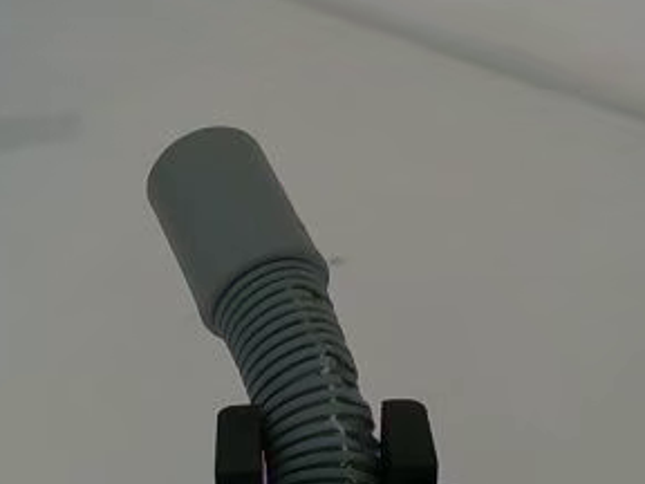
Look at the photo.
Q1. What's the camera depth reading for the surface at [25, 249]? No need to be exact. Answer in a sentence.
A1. It's roughly 363 millimeters from the lens.

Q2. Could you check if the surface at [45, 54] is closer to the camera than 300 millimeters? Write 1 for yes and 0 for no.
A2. 0

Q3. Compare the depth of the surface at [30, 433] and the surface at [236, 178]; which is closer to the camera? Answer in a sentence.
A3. The surface at [236, 178] is the nearer one.

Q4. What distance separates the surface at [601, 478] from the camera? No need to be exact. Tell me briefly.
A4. 274 millimeters.

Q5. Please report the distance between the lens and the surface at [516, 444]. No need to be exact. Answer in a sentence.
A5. I'd say 285 millimeters.

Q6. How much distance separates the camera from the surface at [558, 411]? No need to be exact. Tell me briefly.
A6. About 294 millimeters from the camera.

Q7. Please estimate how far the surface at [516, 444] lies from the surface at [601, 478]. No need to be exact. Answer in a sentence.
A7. The distance is about 28 millimeters.

